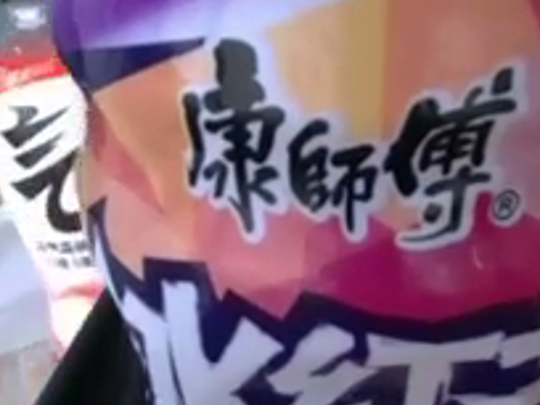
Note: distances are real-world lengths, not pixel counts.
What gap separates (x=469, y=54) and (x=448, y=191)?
0.035 ft

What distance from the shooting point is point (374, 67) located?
0.062 m

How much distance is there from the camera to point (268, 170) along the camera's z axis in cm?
6.7

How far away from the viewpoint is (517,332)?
7.3 centimetres

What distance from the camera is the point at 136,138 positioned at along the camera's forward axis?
0.233ft

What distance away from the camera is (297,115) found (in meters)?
0.064

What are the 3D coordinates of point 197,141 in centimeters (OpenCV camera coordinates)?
(-0.5, -0.4, 6.8)

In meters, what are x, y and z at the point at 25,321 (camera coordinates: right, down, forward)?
(-0.122, 0.061, 0.436)

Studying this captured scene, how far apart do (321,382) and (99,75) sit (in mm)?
32

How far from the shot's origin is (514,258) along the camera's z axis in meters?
0.070

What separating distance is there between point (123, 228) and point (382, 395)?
0.089ft

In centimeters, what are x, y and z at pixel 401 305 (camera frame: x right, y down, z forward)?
(1.1, 0.9, 7.0)

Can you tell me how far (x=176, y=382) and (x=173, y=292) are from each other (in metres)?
0.011

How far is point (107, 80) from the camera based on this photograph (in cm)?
7.0

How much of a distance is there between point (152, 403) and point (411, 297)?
33mm

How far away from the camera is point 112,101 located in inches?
2.78

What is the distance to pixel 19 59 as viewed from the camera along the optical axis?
320mm
